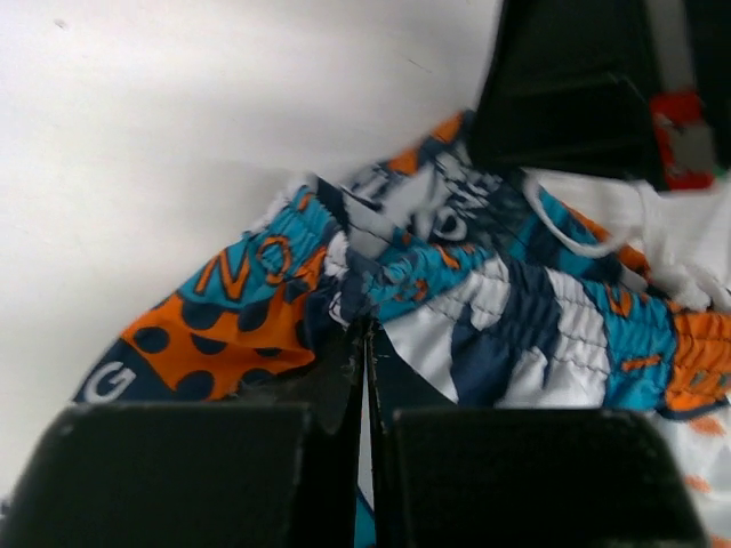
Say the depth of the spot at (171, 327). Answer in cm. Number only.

13.0

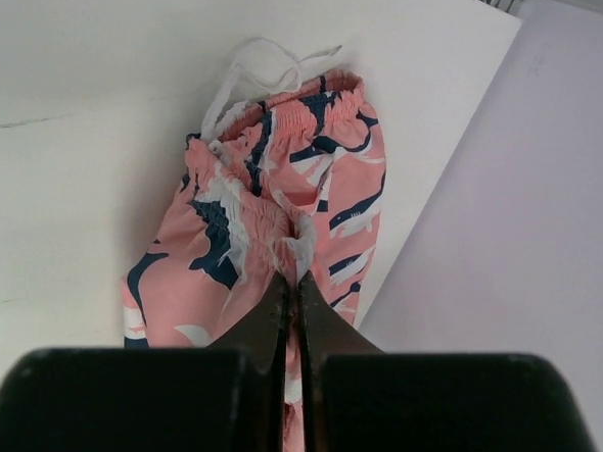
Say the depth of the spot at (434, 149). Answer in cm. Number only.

51.7

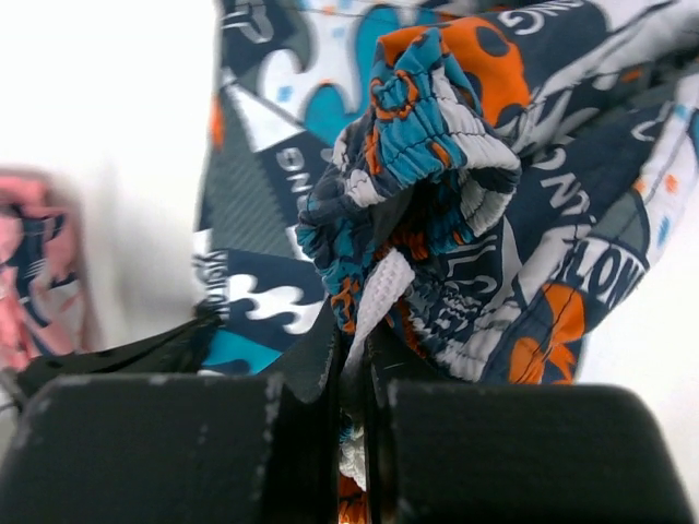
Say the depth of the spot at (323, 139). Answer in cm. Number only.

29.1

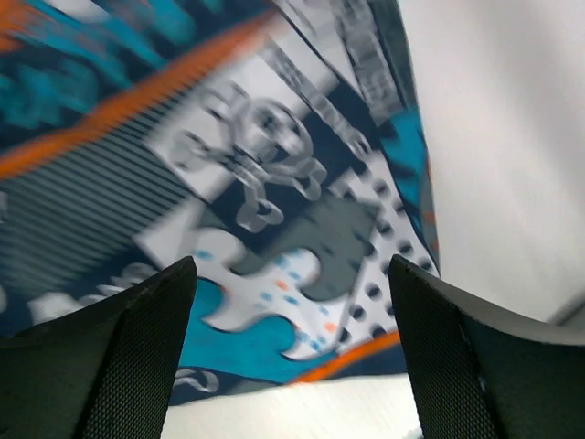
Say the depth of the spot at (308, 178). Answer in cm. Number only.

24.7

